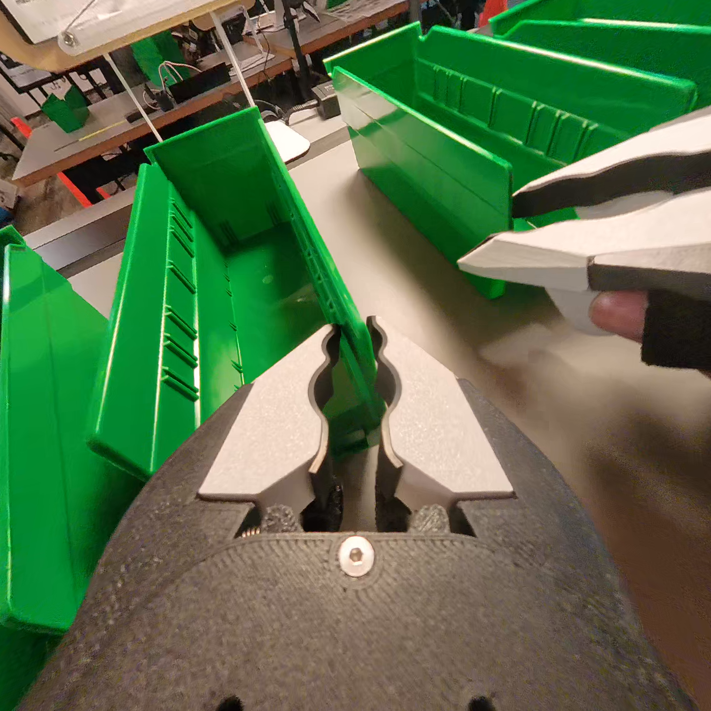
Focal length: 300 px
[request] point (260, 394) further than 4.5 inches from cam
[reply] No
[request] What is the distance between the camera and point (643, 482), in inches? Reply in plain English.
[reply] 5.9 inches from the camera.
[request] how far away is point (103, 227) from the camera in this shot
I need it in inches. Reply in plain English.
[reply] Around 16.8 inches.
